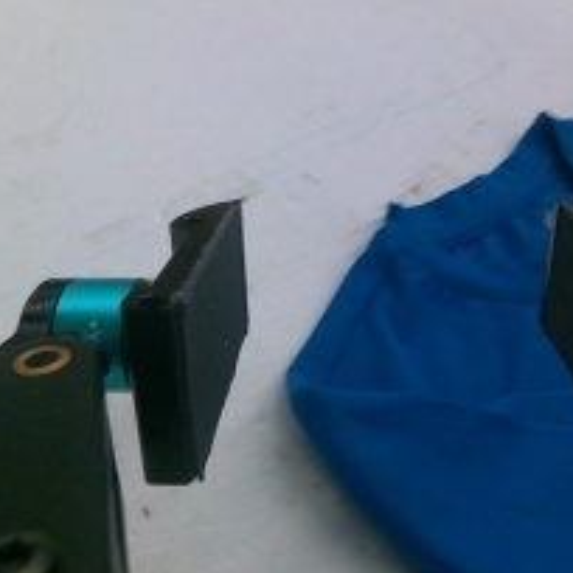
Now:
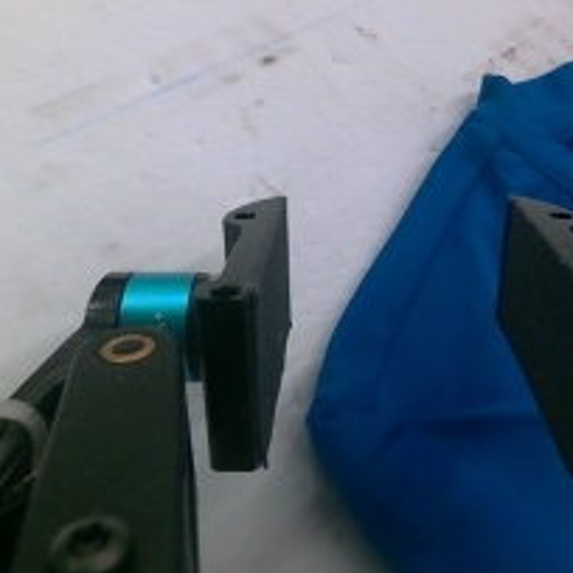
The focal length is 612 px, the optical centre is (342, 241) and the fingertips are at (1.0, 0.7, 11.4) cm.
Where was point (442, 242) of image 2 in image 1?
[358, 319]
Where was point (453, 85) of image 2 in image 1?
[372, 212]
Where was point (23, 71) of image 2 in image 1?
[77, 211]
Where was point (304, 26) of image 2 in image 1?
[268, 175]
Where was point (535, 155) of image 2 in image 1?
[424, 259]
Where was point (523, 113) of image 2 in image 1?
[416, 229]
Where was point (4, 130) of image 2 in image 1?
[66, 250]
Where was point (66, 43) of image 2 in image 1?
[105, 192]
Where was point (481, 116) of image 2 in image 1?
[386, 232]
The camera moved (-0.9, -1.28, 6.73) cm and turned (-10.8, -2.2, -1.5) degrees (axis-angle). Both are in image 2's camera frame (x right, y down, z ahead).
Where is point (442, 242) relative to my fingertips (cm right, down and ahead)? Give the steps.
In image 1: (358, 319)
Lens distortion: small
Corrected for the turn = (358, 319) rotated by (10.8, 2.2, 1.5) degrees = (381, 204)
Parallax in x = 381 - 442 = -61 px
Pixels from centre = 381 - 342 = 39 px
Depth = (focal length · move right - pixels from centre · move ahead) / parallax = (612 · (-0.9) - 39 · 6.73) / (-61) = (-550.8 - 262.47) / (-61) = -813.27 / (-61) = 13.3 cm
Right of the camera = (x - centre x) · depth / focal length = (442 - 342) · 13.3 / 612 = 2.2 cm
Down from the camera = (y - centre y) · depth / focal length = (242 - 241) · 13.3 / 612 = 0.0 cm
From the fingertips = (right, down, depth) - fingertips = (2.2, 0.0, 13.3) - (1.0, 0.7, 11.4) = (1.2, -0.7, 1.9) cm
Would the fingertips close on that exact spot? no
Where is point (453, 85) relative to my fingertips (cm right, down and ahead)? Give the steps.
In image 1: (372, 212)
Lens distortion: small
Corrected for the turn = (372, 212) rotated by (10.8, 2.2, 1.5) degrees = (399, 95)
Parallax in x = 399 - 453 = -54 px
Pixels from centre = 399 - 342 = 57 px
Depth = (focal length · move right - pixels from centre · move ahead) / parallax = (612 · (-0.9) - 57 · 6.73) / (-54) = (-550.8 - 383.61) / (-54) = -934.41 / (-54) = 17.3 cm
Right of the camera = (x - centre x) · depth / focal length = (453 - 342) · 17.3 / 612 = 3.1 cm
Down from the camera = (y - centre y) · depth / focal length = (85 - 241) · 17.3 / 612 = -4.4 cm
From the fingertips = (right, down, depth) - fingertips = (3.1, -4.4, 17.3) - (1.0, 0.7, 11.4) = (2.1, -5.1, 5.9) cm
Would the fingertips close on that exact spot? no
